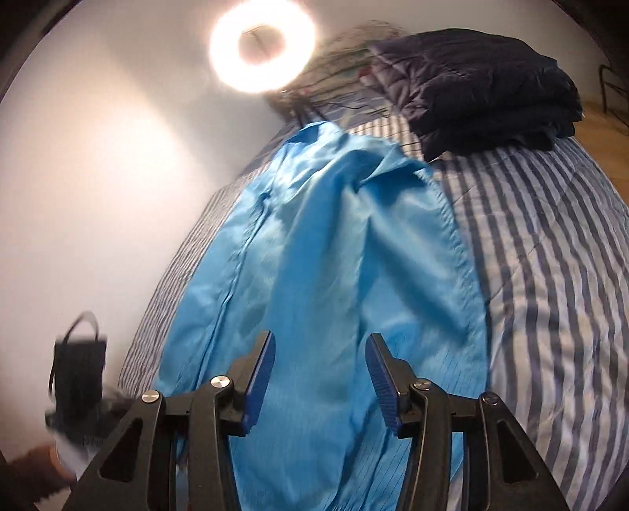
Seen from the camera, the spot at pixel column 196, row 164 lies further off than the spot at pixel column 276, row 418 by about 567 millimeters.
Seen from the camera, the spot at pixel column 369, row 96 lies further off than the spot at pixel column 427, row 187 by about 488 millimeters.
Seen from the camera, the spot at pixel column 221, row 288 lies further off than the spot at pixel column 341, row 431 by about 207 millimeters.
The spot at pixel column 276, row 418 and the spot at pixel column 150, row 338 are 419 millimeters apart.
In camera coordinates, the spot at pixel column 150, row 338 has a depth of 443 millimeters.
